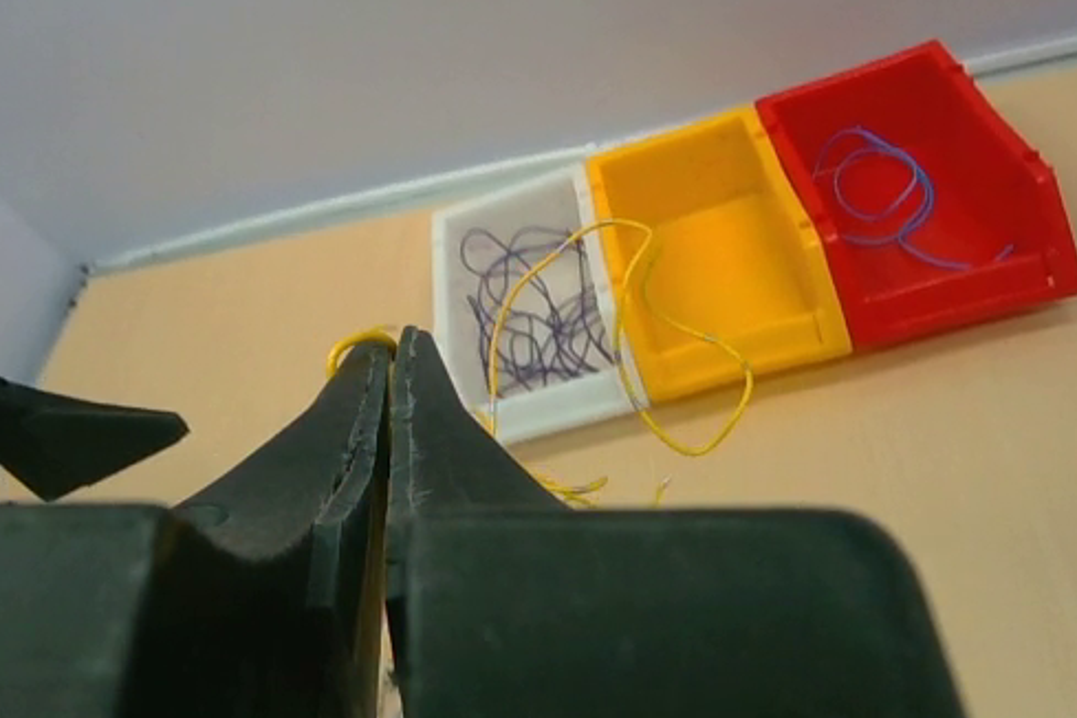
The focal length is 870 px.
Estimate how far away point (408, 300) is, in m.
0.72
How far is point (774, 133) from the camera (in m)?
0.56
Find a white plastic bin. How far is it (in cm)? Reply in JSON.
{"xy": [551, 201], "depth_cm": 64.0}
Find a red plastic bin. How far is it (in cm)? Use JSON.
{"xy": [998, 223], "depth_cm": 51.4}
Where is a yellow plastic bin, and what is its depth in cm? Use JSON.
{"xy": [738, 269], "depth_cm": 59.7}
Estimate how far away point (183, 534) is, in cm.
3.6
